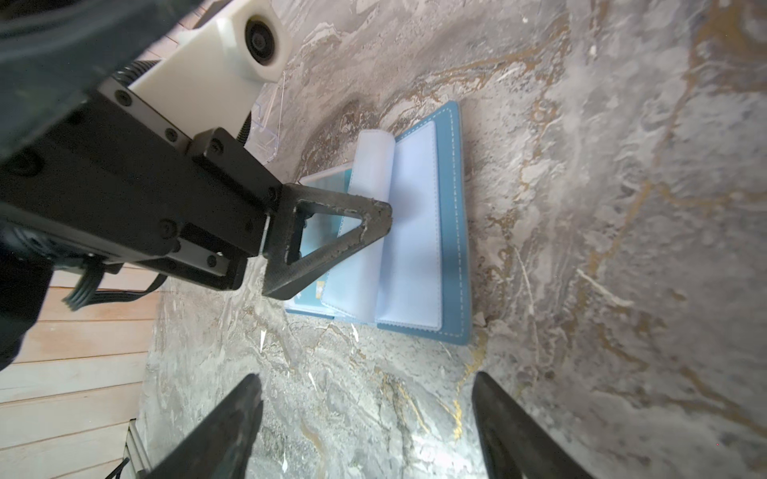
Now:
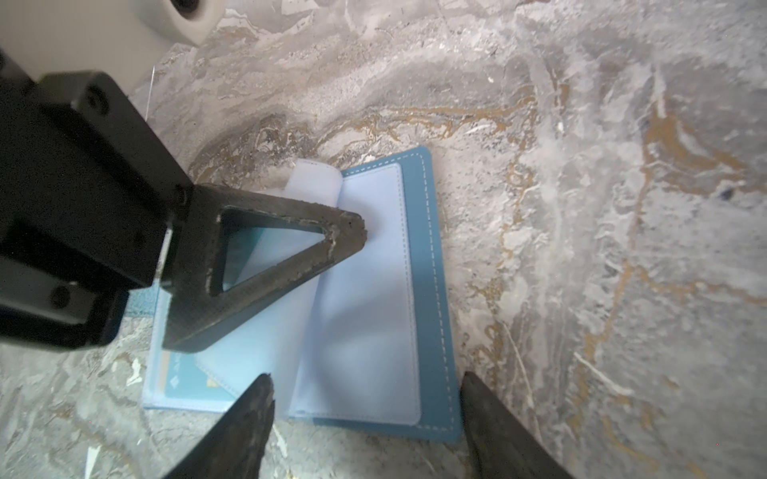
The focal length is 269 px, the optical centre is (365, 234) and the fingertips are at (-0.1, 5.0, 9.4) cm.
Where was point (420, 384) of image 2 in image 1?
[442, 305]
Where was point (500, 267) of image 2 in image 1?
[516, 199]
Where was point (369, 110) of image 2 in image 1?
[417, 80]
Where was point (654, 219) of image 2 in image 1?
[689, 130]
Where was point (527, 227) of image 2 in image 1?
[545, 159]
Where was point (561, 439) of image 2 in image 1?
[555, 340]
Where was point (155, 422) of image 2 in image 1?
[290, 317]
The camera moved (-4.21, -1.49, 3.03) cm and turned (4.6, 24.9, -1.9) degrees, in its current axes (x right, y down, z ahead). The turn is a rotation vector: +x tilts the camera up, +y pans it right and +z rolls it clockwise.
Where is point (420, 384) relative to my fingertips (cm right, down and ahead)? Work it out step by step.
In image 1: (442, 305)
Lens distortion: small
With the camera's turn undone = (442, 305) rotated by (-4.6, -24.9, 1.9) degrees = (320, 327)
Shift in x = 320 - 420 = -100 px
Pixels from centre = 320 - 365 = -45 px
Depth = (focal length * move right - pixels from centre * move ahead) / shift = (269 * (-4.21) - (-45) * 3.03) / (-100) = (-1132.49 - (-136.35)) / (-100) = -996.14 / (-100) = 10.0 cm
Right of the camera ~ 2.1 cm
Down from the camera ~ 5.2 cm
Offset = (right, down, depth) - fingertips = (2.1, 5.2, 10.0) - (-0.1, 5.0, 9.4) = (2.2, 0.2, 0.6) cm
Would closing now pinch that exact spot? maybe
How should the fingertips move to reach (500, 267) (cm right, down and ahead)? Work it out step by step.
In image 1: (516, 199)
Lens distortion: small
With the camera's turn undone = (516, 199) rotated by (-4.6, -24.9, 1.9) degrees = (386, 227)
Shift in x = 386 - 500 = -114 px
Pixels from centre = 386 - 365 = 21 px
Depth = (focal length * move right - pixels from centre * move ahead) / shift = (269 * (-4.21) - 21 * 3.03) / (-114) = (-1132.49 - 63.63) / (-114) = -1196.12 / (-114) = 10.5 cm
Right of the camera = (x - centre x) * depth / focal length = (500 - 365) * 10.5 / 269 = 5.3 cm
Down from the camera = (y - centre y) * depth / focal length = (267 - 234) * 10.5 / 269 = 1.3 cm
Offset = (right, down, depth) - fingertips = (5.3, 1.3, 10.5) - (-0.1, 5.0, 9.4) = (5.4, -3.7, 1.1) cm
Would closing now pinch that exact spot? no
